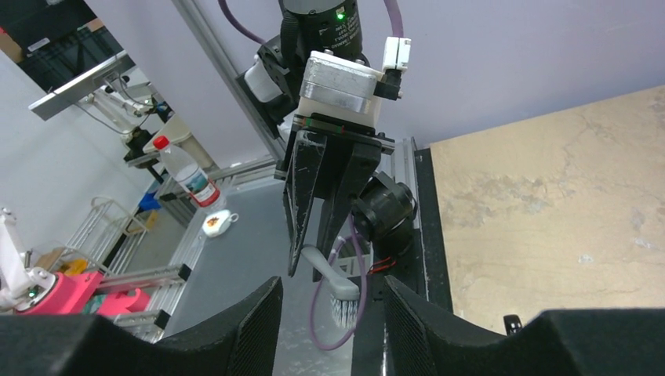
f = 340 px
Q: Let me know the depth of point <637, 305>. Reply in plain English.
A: Looks like 39.3 centimetres.
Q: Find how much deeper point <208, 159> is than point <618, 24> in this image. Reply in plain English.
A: by 48.4 centimetres
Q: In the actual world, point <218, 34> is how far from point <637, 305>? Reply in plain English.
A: My estimate is 83.5 centimetres.
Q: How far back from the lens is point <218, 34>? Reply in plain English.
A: Around 72.3 centimetres.
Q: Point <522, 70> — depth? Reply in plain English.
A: Looks like 64.6 centimetres.
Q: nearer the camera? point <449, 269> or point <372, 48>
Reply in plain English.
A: The nearer one is point <449, 269>.
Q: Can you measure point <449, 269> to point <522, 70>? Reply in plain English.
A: roughly 41.6 centimetres
